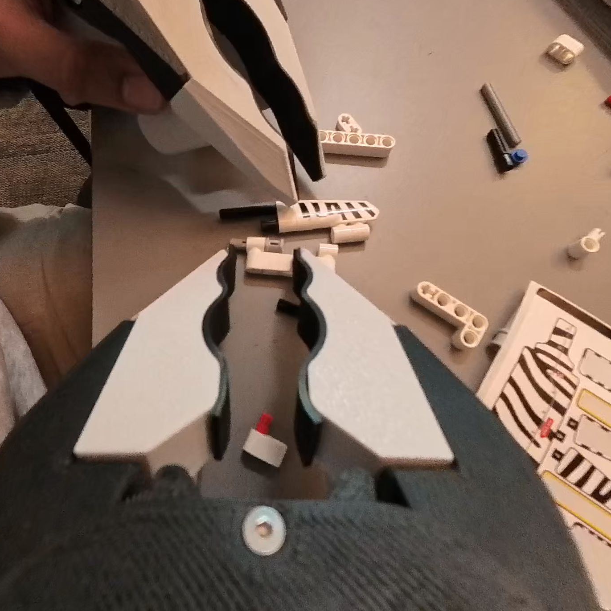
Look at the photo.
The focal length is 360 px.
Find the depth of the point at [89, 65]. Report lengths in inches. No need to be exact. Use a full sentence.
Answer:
From the viewpoint of this photo, the point at [89, 65] is 5 inches away.
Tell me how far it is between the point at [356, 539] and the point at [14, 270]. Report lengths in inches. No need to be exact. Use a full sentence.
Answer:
In the real scene, the point at [356, 539] and the point at [14, 270] are separated by 10 inches, point to point.
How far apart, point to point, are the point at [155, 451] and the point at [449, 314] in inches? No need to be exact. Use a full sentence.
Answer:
A straight line from the point at [155, 451] to the point at [449, 314] would be 5 inches long.
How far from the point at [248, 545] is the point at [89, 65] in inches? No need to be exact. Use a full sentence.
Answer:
A straight line from the point at [89, 65] to the point at [248, 545] would be 6 inches long.
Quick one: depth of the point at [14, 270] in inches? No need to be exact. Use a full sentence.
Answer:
The distance between the camera and the point at [14, 270] comes out to 8 inches.
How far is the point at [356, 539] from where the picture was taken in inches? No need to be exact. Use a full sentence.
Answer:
The z-distance from the camera to the point at [356, 539] is 2 inches.
